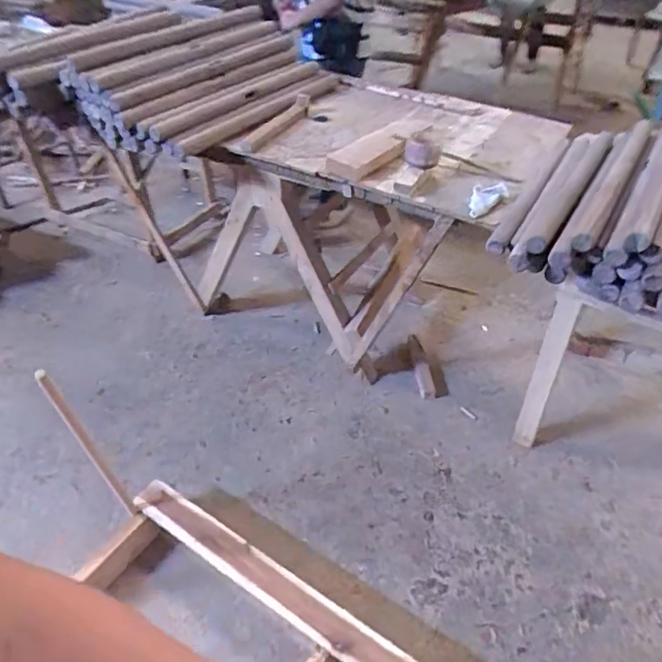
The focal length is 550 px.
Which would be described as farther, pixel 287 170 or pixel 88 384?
pixel 88 384

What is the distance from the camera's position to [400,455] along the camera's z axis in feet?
5.054

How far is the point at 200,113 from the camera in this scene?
1.474 metres

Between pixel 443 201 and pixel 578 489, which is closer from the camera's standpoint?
pixel 443 201

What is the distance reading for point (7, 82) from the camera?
158.1cm

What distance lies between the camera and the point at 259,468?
5.006 feet

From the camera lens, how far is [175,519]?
1.304 meters

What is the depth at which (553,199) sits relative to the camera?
1.164 meters

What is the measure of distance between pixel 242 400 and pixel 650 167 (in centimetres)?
121.9

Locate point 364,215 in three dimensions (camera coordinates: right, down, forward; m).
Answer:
(0.134, -0.463, 2.223)

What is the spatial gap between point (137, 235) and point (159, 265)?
210mm

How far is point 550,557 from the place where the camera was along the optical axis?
1349mm

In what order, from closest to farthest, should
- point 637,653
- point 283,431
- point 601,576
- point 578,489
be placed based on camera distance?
point 637,653 < point 601,576 < point 578,489 < point 283,431

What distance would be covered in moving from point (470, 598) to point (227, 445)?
75.3 cm

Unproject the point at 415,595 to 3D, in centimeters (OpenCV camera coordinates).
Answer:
(19.4, 60.9, 127.2)

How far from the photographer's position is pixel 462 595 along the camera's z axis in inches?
50.15

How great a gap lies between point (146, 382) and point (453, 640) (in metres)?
1.190

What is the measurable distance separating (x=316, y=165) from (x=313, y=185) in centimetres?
4.9

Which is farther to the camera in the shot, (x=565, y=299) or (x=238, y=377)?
(x=238, y=377)

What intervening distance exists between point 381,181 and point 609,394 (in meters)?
1.035

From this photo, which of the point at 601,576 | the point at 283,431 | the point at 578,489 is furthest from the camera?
the point at 283,431

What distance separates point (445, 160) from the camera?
1.293m

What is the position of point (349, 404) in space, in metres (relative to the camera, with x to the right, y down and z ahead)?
(0.056, 0.220, 1.648)
